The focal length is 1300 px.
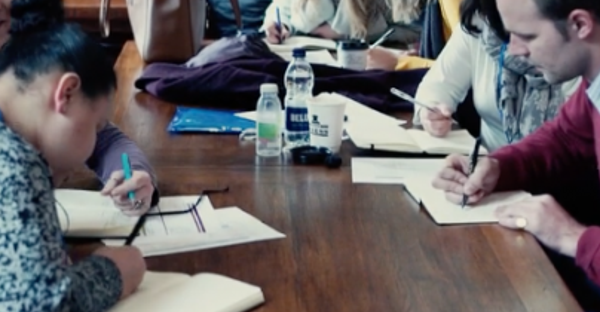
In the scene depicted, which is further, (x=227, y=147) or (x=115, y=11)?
(x=115, y=11)

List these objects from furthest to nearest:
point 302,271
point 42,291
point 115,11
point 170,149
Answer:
point 115,11 → point 170,149 → point 302,271 → point 42,291

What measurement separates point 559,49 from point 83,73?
2.99 ft

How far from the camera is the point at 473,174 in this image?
8.21 feet

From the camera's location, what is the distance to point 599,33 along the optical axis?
2.28 m

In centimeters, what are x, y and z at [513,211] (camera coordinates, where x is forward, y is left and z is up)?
(232, -38, -10)

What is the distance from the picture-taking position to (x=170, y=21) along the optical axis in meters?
3.80

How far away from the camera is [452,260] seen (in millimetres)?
2137

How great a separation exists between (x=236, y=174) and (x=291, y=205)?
256mm

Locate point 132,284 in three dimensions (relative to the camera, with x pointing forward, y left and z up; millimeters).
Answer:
(1892, 244, -187)

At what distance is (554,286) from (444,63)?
123 centimetres

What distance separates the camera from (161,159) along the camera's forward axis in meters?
2.80

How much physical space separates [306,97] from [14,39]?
1.09 metres

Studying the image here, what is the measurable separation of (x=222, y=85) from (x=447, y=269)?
1.34 meters

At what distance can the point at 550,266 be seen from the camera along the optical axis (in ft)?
6.92

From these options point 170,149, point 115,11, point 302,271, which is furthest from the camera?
point 115,11

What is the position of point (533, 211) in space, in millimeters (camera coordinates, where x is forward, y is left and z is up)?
(2281, -408, -97)

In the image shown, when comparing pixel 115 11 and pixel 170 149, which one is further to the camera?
pixel 115 11

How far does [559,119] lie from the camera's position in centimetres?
272

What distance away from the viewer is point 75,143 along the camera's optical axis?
180cm

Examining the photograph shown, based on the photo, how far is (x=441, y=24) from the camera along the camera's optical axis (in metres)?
3.81

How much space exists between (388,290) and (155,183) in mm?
646

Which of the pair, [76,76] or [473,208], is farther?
[473,208]
